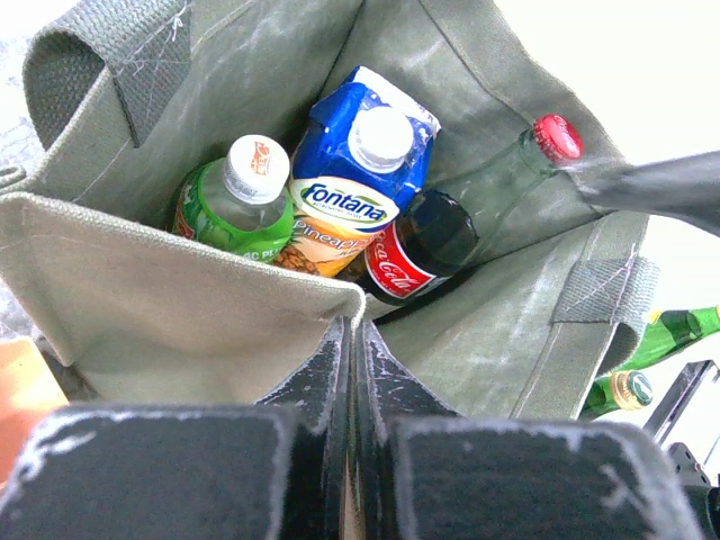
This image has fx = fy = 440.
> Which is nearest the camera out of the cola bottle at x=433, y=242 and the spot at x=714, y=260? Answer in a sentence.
Of the cola bottle at x=433, y=242 and the spot at x=714, y=260, nearest the camera position is the cola bottle at x=433, y=242.
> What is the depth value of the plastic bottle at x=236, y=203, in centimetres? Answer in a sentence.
The range from the camera to the plastic bottle at x=236, y=203 is 21.8 centimetres.
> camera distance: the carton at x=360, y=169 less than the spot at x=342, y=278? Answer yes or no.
yes
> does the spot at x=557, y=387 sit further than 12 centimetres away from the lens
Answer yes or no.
yes
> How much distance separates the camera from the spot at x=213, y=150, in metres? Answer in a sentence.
The distance from the camera to the spot at x=213, y=150 is 0.250 metres.
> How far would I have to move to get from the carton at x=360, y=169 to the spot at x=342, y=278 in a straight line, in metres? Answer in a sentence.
The distance separating the carton at x=360, y=169 and the spot at x=342, y=278 is roughly 0.139 metres.
